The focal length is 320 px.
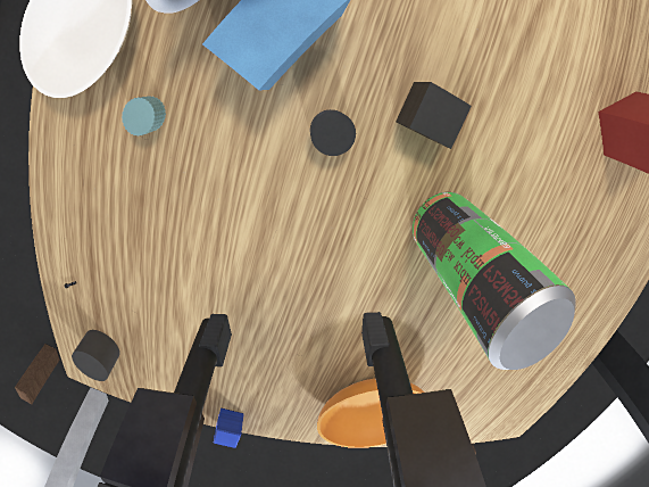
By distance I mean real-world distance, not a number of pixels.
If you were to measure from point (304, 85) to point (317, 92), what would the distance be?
10 mm

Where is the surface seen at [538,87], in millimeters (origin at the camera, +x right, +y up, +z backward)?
(171, 122, -193)

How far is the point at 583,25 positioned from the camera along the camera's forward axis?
16.4cm

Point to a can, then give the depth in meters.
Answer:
(493, 282), 0.136 meters

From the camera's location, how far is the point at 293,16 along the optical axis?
5.05 inches

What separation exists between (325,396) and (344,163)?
258 millimetres

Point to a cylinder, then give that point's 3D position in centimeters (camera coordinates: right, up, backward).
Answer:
(96, 355), at (-23.1, -11.6, -25.3)

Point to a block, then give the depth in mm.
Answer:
(279, 21), 129 mm

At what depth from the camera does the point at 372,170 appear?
220 millimetres

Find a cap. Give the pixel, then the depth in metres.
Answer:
(332,132), 0.187 metres

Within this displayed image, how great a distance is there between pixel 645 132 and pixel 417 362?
0.31 meters

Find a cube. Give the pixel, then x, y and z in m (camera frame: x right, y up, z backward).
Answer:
[433,113], at (0.066, 0.078, -0.173)

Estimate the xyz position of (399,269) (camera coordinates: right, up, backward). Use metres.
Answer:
(0.062, -0.021, -0.260)

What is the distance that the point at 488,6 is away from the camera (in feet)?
0.54

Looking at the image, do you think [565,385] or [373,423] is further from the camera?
[565,385]

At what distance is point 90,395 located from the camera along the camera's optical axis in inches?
61.11

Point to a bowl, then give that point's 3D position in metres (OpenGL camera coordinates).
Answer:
(75, 25), at (-0.184, 0.159, -0.144)

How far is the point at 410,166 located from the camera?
22.0 cm

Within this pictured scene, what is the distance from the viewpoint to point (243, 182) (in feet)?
0.71

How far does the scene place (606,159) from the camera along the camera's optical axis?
8.77 inches

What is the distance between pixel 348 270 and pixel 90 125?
9.33 inches

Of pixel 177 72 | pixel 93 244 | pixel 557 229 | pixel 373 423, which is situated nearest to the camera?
pixel 177 72
